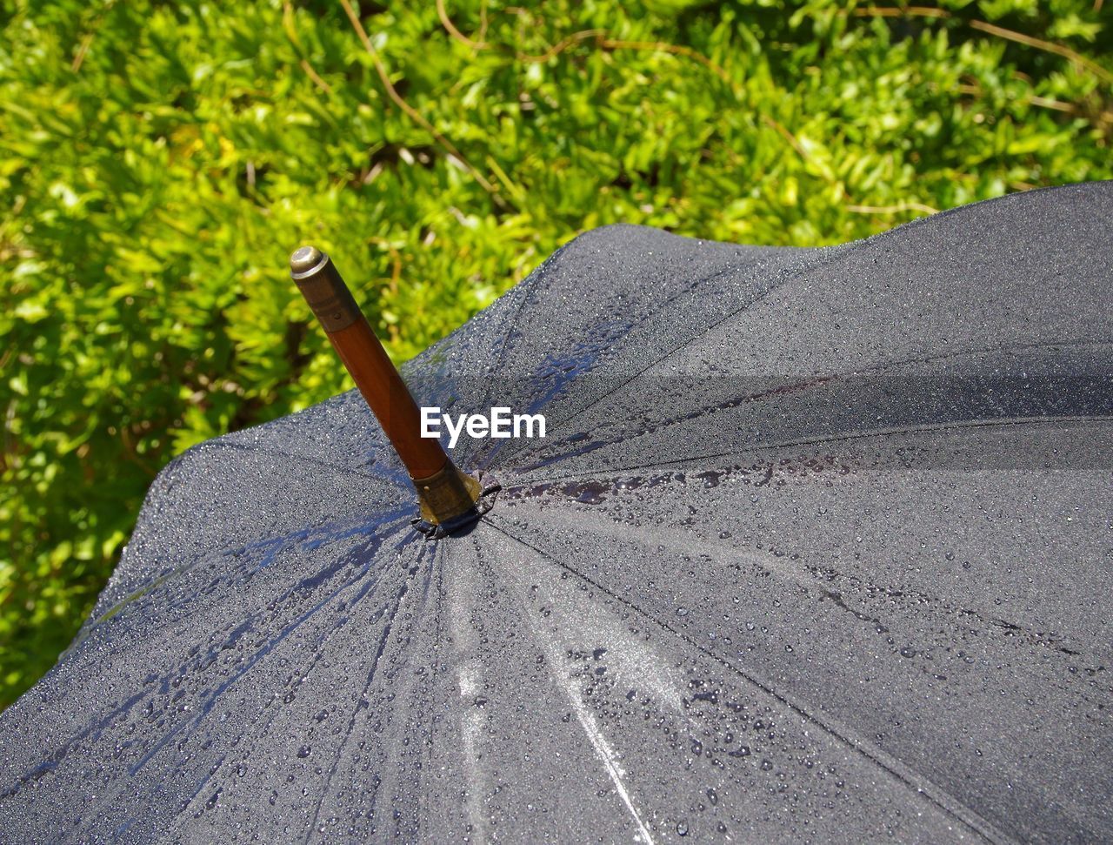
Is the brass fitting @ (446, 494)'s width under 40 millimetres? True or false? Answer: True
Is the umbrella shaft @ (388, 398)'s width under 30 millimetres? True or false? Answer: True
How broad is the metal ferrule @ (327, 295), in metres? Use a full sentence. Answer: The real-world width of the metal ferrule @ (327, 295) is close to 0.01 metres.
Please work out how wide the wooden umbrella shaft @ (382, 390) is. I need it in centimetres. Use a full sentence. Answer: Width-wise, the wooden umbrella shaft @ (382, 390) comes in at 1 centimetre.
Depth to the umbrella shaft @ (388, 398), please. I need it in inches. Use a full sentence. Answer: In camera coordinates, the umbrella shaft @ (388, 398) has a depth of 16 inches.
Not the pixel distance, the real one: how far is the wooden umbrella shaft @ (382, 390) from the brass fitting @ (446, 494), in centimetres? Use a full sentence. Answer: The wooden umbrella shaft @ (382, 390) and the brass fitting @ (446, 494) are 4 centimetres apart.
